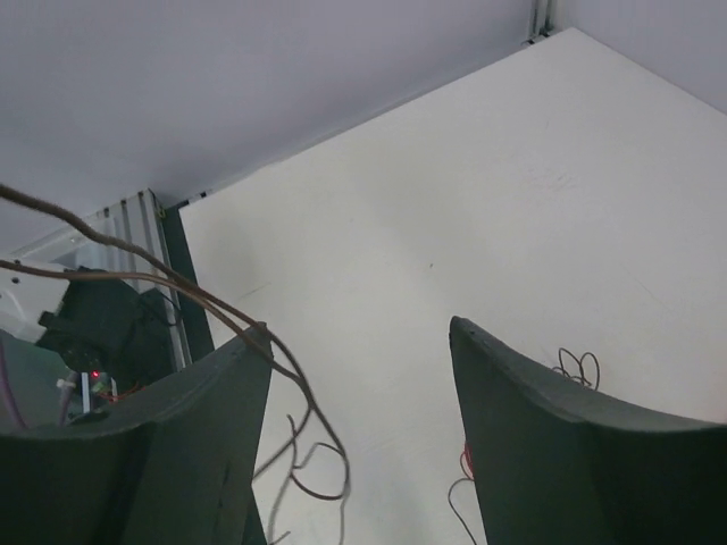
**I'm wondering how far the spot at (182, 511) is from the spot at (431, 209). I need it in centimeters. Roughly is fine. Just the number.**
52

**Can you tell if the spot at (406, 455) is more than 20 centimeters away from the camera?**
yep

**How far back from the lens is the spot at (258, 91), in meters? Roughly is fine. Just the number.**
0.66

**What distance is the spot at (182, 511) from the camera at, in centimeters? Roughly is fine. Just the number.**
8

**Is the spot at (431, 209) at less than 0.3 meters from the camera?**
nope

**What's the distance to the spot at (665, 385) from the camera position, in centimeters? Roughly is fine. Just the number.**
40

